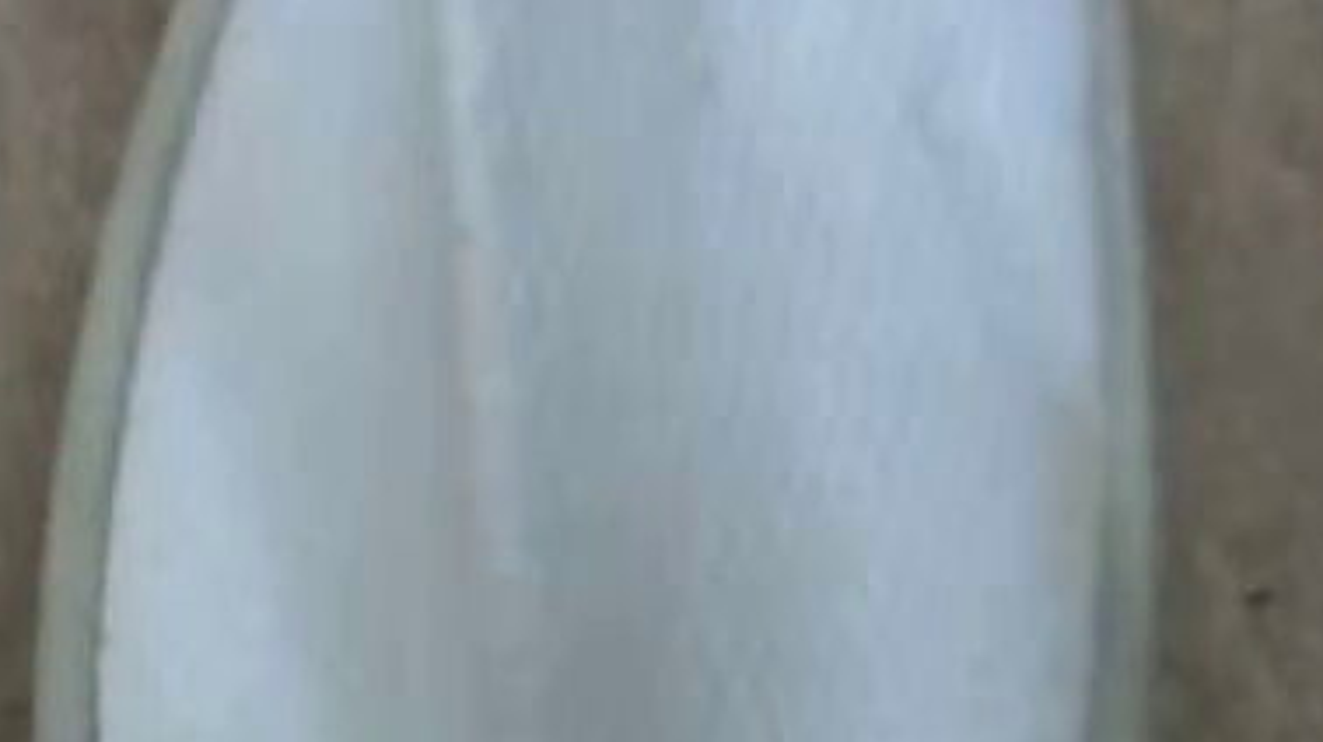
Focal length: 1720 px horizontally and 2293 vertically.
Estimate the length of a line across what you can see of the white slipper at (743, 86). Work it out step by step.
True size ≈ 10.5 cm
Opposite edges: (170, 52), (1131, 109)
Size in the image = sqrt((1131 - 170)^2 + (109 - 52)^2) = 963 px
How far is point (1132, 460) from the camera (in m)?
0.17
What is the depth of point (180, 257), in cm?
17.1
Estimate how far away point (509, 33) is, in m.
0.17
